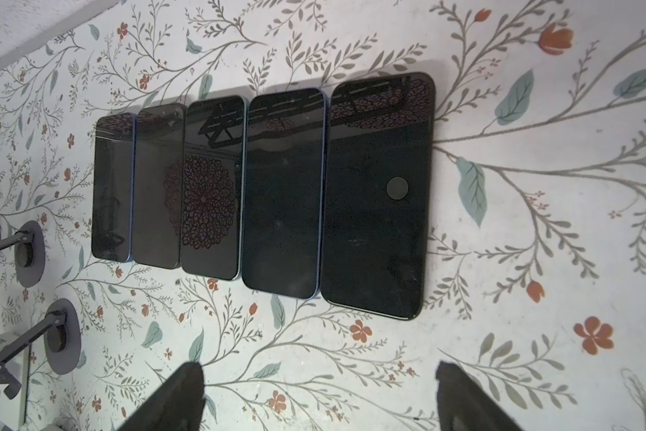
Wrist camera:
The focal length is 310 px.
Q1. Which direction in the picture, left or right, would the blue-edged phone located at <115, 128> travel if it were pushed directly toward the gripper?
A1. right

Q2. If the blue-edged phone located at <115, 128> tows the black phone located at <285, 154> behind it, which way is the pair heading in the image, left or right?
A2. left

